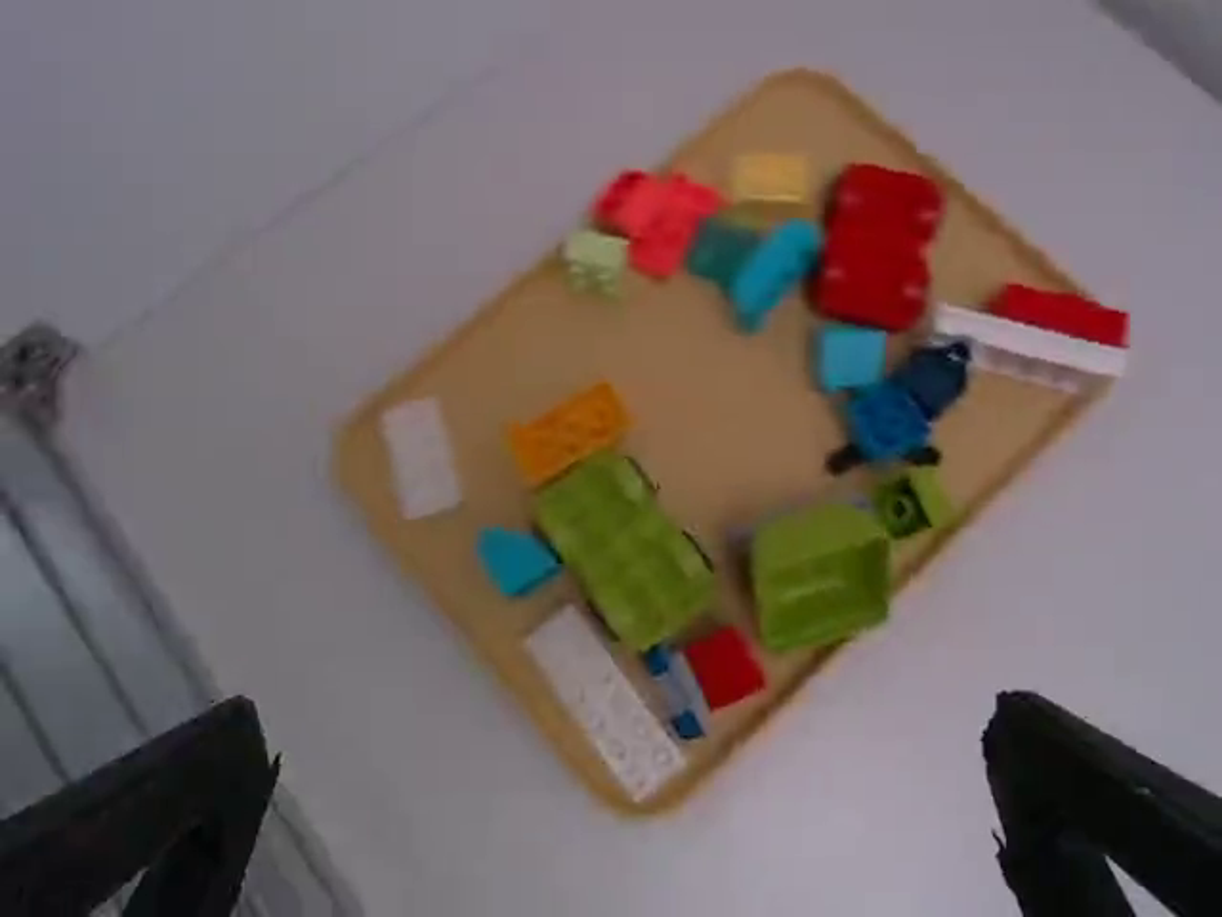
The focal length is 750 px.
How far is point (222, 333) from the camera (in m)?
0.441
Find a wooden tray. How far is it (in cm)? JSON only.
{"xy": [711, 430], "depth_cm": 41.1}
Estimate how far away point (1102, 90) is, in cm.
46.2
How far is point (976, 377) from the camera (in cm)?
41.4
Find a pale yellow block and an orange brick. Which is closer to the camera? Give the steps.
Pale yellow block: at (770, 182), depth ≈ 43.0 cm
Orange brick: at (568, 430), depth ≈ 39.1 cm
Depths: 39.1 < 43.0
Closer to the camera: orange brick
